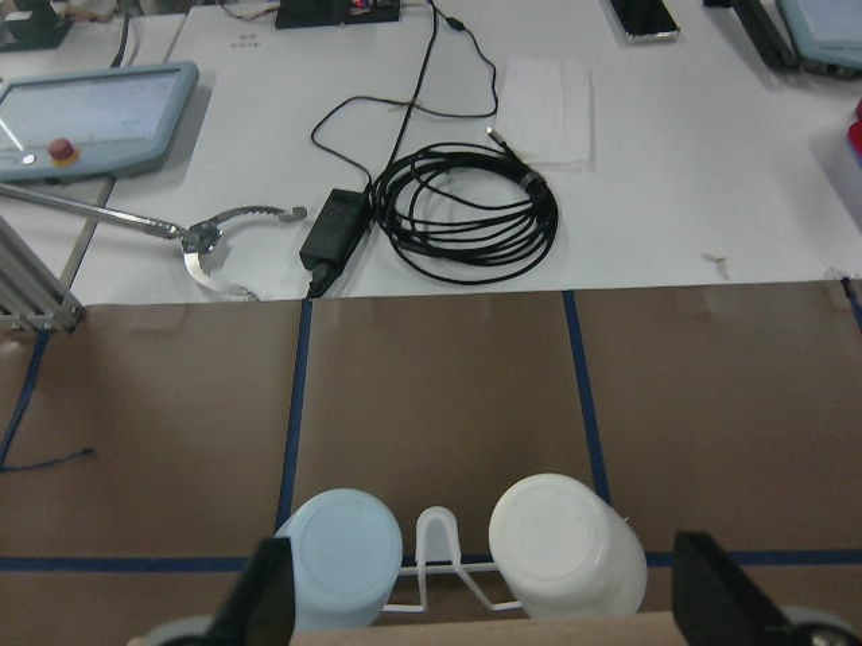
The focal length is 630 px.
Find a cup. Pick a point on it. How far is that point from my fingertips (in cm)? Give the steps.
Where the fingertips would meet: at (479, 548), depth ≈ 16.0 cm
Cup: at (570, 559), depth ≈ 28.8 cm
Forward = object depth − fingertip depth = 28.8 − 16.0 = 12.8 cm
Right of the fingertips ≈ 5.1 cm
Down from the fingertips ≈ 5.1 cm
Distance = √(forward² + right² + down²) = √(12.8² + 5.1² + 5.1²) = 14.7 cm
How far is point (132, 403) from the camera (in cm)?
52.9
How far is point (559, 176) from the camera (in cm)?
75.6
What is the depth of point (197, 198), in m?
0.778
